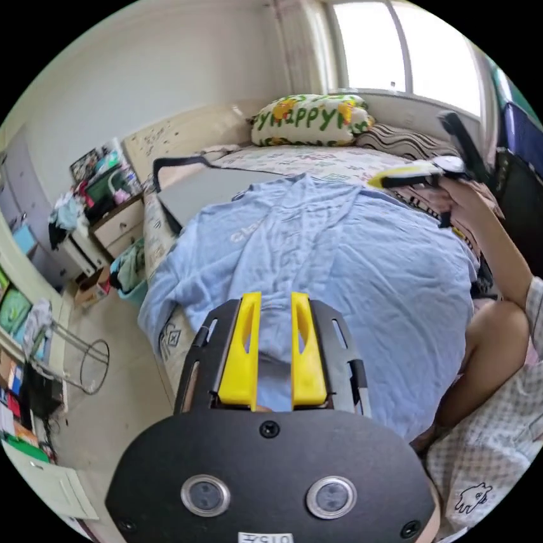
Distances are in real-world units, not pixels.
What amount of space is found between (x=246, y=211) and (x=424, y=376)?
22.90 inches

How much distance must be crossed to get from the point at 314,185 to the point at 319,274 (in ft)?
1.398

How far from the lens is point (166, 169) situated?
1272 mm

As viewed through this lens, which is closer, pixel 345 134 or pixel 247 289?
pixel 247 289

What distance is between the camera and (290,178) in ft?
2.243

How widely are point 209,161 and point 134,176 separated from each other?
2.661 feet

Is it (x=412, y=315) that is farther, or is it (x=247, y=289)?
(x=247, y=289)

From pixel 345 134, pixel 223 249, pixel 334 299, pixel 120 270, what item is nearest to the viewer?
pixel 334 299

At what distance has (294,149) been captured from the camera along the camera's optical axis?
135.5 cm

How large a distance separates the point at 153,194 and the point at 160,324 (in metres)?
1.396

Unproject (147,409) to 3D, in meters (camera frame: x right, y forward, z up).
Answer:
(-0.668, 0.622, -0.708)

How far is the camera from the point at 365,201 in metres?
0.487

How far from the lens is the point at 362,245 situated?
35.3 cm

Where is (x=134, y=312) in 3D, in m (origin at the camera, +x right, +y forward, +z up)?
(-1.035, 1.092, -0.286)

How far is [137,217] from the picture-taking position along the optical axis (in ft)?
4.621

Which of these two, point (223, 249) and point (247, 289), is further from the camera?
point (223, 249)

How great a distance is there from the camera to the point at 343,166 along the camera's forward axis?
80.2cm

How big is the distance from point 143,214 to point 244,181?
1275 millimetres

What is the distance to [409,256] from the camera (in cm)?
30.9

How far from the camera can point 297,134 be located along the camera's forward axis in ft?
4.730

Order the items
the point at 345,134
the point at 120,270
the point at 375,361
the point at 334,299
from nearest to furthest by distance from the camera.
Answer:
the point at 375,361, the point at 334,299, the point at 120,270, the point at 345,134

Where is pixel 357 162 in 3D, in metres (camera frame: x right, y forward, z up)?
(0.500, 0.876, 0.654)

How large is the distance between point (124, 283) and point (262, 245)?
0.940 meters
